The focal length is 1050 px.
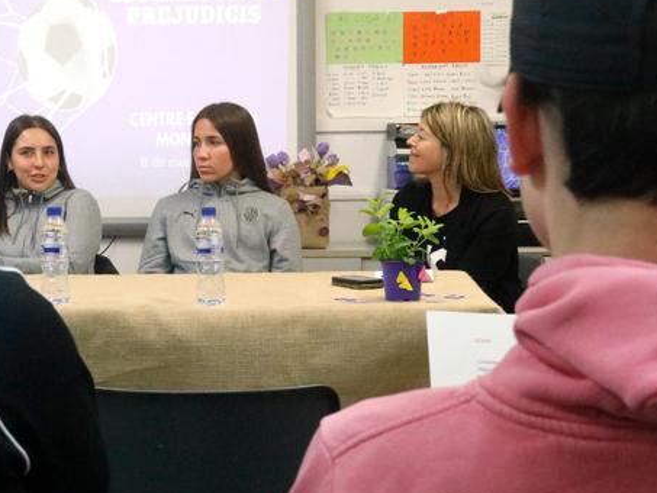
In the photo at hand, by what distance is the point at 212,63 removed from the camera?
192 inches

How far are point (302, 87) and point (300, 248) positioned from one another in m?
1.06

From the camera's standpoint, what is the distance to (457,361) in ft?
5.60

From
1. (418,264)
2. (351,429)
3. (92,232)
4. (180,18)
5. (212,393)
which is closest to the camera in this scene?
(351,429)

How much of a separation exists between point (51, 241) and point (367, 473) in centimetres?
235

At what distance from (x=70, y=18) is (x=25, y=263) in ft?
6.04

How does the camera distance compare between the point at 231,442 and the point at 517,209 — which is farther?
the point at 517,209

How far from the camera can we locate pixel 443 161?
3698 millimetres

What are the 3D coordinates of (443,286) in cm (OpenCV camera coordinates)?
(28, 10, 264)

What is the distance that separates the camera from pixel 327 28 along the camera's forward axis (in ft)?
16.1

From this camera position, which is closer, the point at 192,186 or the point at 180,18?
the point at 192,186

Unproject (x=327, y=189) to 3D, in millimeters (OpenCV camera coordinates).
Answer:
(-8, -245, 4528)

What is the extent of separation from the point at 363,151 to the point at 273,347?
2828 mm

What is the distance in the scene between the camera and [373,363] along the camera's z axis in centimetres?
227

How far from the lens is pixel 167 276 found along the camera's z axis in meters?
2.85

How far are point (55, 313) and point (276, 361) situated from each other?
1302 millimetres

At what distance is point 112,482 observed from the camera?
1.67 meters

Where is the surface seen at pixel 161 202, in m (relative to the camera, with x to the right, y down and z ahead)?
(-0.61, -0.16, 3.82)

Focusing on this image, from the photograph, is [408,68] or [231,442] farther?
[408,68]

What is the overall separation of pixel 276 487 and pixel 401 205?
7.56 ft

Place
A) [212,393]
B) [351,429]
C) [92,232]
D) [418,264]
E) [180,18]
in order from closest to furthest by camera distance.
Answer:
[351,429], [212,393], [418,264], [92,232], [180,18]

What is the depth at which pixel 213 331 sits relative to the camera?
2.25 meters

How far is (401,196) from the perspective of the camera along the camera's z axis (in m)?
3.93
